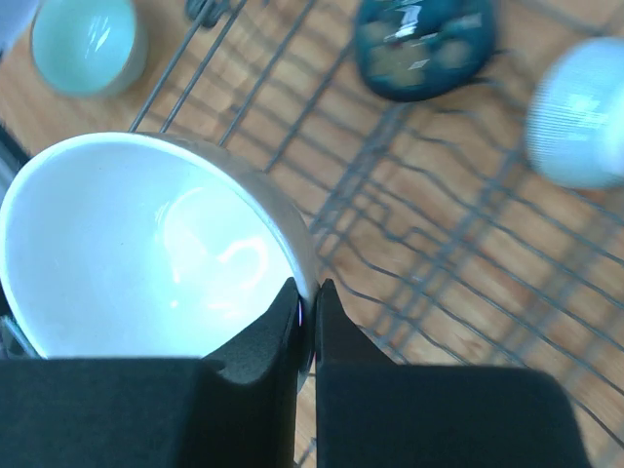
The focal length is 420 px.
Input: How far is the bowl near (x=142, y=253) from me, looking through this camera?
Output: Approx. 185 millimetres
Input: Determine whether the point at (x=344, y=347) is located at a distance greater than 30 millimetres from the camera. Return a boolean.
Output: True
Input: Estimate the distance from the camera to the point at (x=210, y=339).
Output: Approx. 186 millimetres
